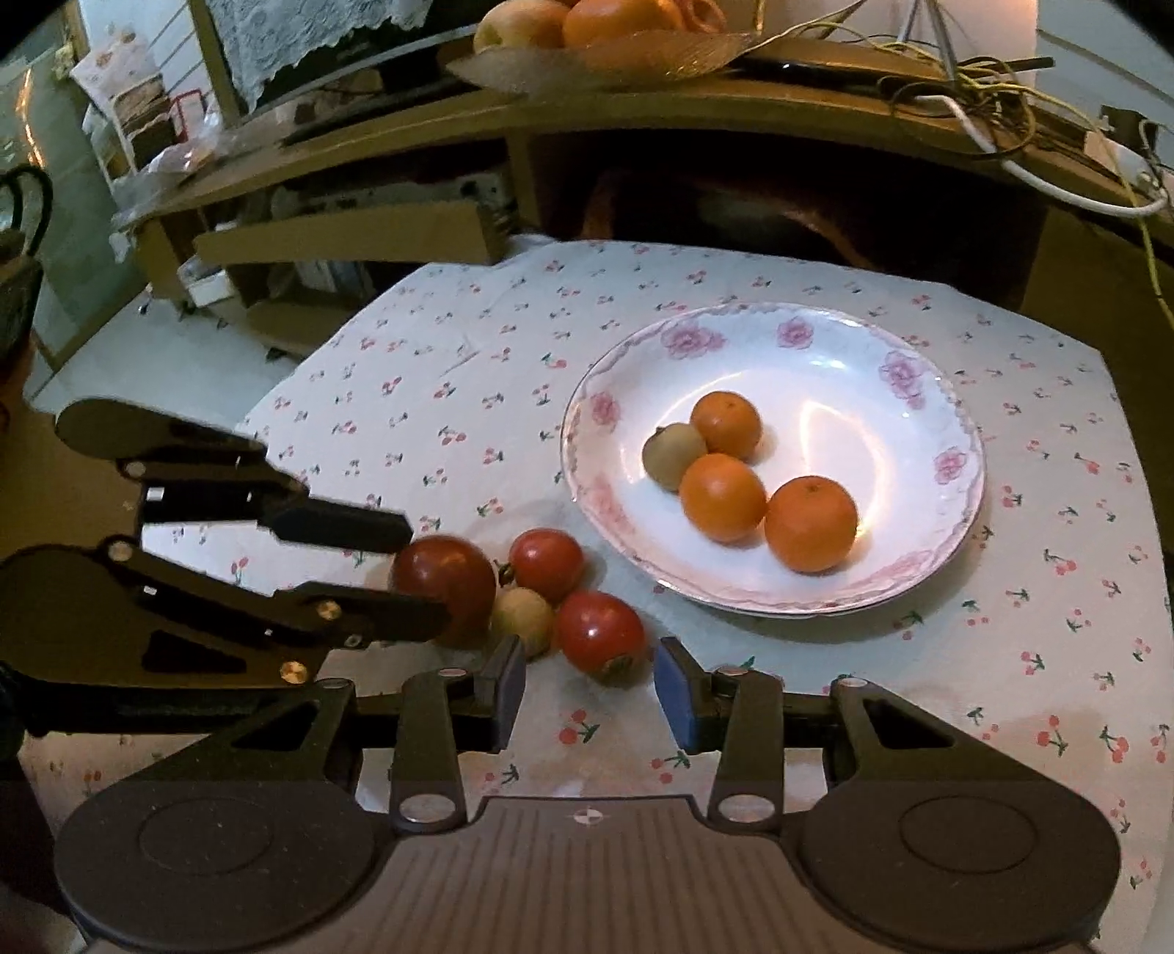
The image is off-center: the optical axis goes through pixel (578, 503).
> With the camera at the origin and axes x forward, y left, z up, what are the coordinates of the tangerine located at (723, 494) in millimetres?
[195, -49, 8]
